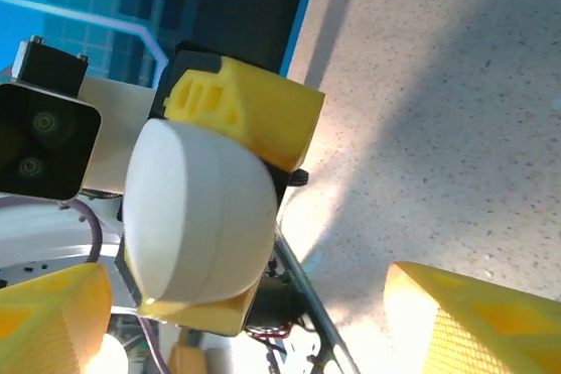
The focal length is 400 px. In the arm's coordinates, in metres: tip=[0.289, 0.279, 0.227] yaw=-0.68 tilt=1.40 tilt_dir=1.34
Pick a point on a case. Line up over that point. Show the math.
Case: at (199, 223)
Where the gripper would land: (247, 282)
Error right in the picture ≈ 0.016 m (measured parallel to the ground, though from here the point appears left of the landing spot)
Error up in the picture ≈ 0.005 m
Picture right, in the arm's axes = (cos(yaw), sin(yaw)) = (cos(-0.68), sin(-0.68)) = (0.778, -0.629)
Picture up, in the arm's axes = (-sin(yaw), cos(yaw)) = (0.629, 0.778)
Move = error right × picture right + error up × picture up = 0.016 × (0.778, -0.629) + 0.005 × (0.629, 0.778) = (0.016, -0.006) m
New position = tip + move = (0.289, 0.279) + (0.016, -0.006) = (0.305, 0.273) m
Length of the move = √(0.016² + (-0.006)²) = 0.017 m
Lined up before the move (within 0.02 m)? 0.017 < 0.02, so yes
